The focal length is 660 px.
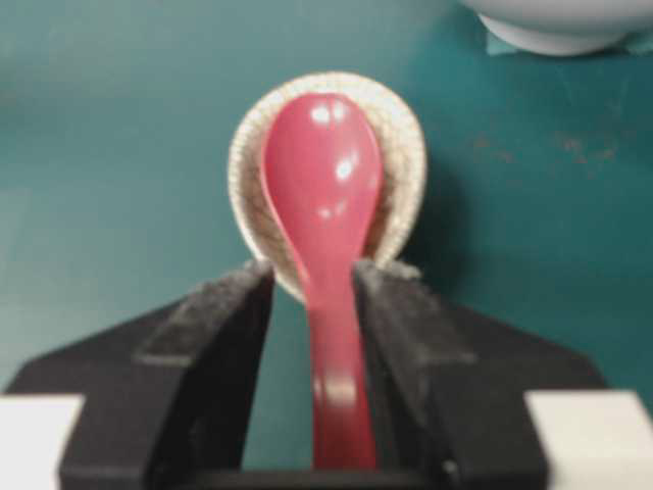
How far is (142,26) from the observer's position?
11.75 inches

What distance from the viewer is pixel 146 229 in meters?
0.236

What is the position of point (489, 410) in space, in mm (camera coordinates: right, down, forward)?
(20, 19, 80)

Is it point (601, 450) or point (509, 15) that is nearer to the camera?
point (601, 450)

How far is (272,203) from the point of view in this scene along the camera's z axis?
0.201m

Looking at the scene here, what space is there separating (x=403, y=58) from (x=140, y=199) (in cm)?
11.8

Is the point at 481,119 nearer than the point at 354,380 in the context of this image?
No

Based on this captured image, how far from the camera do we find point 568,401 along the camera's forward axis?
0.081 metres

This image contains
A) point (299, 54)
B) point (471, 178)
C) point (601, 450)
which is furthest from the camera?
point (299, 54)

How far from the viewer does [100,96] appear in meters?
0.276

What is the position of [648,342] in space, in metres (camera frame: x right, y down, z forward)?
(0.095, 0.026, 0.193)

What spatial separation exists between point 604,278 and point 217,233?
5.01 inches

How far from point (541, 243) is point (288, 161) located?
85mm

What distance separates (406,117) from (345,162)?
0.077 ft

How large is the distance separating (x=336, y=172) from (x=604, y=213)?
8.9 cm

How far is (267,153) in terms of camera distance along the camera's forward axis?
20.7cm

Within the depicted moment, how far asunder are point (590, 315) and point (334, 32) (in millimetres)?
158

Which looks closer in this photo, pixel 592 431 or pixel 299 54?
pixel 592 431

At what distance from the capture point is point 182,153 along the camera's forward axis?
0.253 metres

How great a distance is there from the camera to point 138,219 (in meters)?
0.238

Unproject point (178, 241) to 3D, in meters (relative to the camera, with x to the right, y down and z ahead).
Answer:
(-0.050, -0.005, 0.231)

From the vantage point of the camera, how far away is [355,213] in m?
0.197

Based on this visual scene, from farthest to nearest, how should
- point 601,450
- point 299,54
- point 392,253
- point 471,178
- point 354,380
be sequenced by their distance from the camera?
1. point 299,54
2. point 471,178
3. point 392,253
4. point 354,380
5. point 601,450
